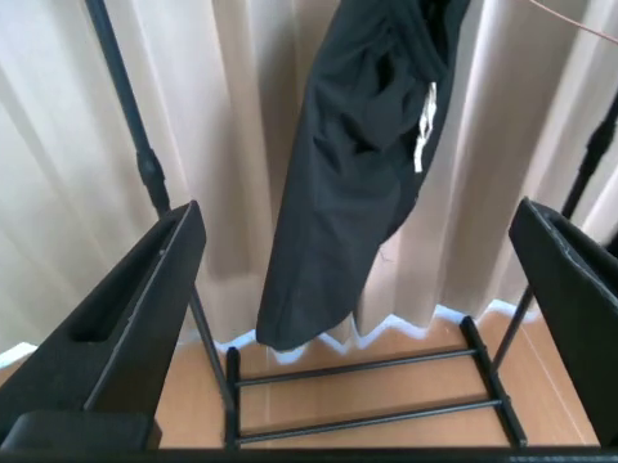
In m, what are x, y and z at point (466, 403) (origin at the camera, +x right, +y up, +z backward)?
(0.451, -0.490, -1.177)

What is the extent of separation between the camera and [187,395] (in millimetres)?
1291

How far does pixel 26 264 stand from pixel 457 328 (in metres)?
1.26

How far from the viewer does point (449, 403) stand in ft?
3.92

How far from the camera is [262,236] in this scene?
40.55 inches

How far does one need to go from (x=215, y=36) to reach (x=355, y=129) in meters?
0.38

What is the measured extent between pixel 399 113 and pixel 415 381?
99.3 centimetres

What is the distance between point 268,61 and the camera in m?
0.71

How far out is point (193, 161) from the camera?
2.853 feet

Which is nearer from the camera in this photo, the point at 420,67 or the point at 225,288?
the point at 420,67

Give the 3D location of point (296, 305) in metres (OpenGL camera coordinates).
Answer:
(-0.014, -0.093, -0.536)

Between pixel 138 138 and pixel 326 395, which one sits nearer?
pixel 138 138

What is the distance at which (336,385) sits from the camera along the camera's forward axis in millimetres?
1267

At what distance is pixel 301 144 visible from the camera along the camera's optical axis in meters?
0.43

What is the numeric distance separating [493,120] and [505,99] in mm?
54

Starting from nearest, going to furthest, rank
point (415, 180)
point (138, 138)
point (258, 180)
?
point (138, 138) < point (415, 180) < point (258, 180)

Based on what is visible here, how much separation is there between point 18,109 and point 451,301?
4.048 feet

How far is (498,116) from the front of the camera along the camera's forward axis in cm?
87.0

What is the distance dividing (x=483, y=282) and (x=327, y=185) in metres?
0.91

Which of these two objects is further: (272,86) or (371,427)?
(371,427)

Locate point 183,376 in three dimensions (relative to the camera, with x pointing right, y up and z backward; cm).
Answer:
(-39.0, -45.2, -133.8)

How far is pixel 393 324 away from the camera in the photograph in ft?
4.58

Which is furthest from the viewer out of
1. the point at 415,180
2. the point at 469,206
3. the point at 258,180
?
the point at 469,206
